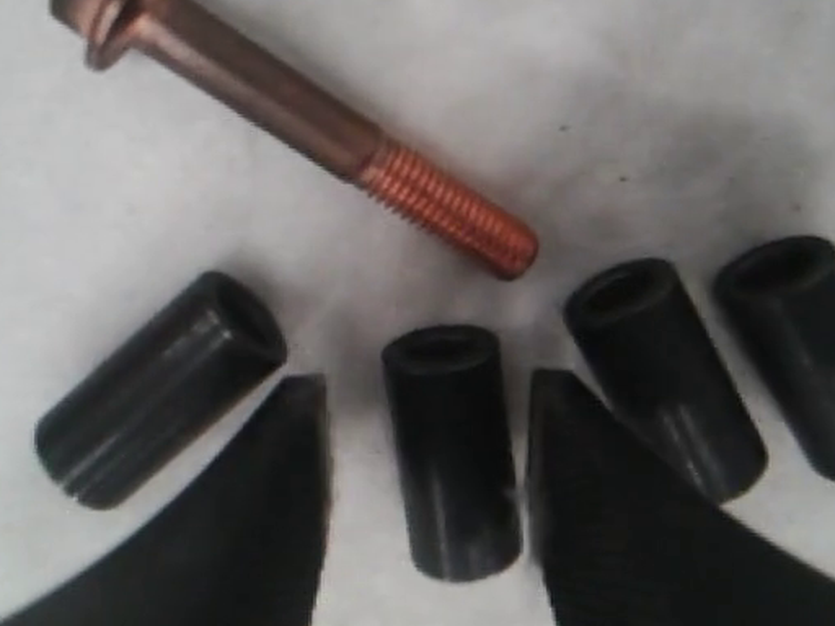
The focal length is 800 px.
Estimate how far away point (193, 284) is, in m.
0.118
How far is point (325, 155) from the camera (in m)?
0.112
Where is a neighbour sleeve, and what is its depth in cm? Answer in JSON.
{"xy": [664, 377], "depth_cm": 11.5}
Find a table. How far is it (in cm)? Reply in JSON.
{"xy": [680, 93], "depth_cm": 12.1}
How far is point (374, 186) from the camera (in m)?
0.114
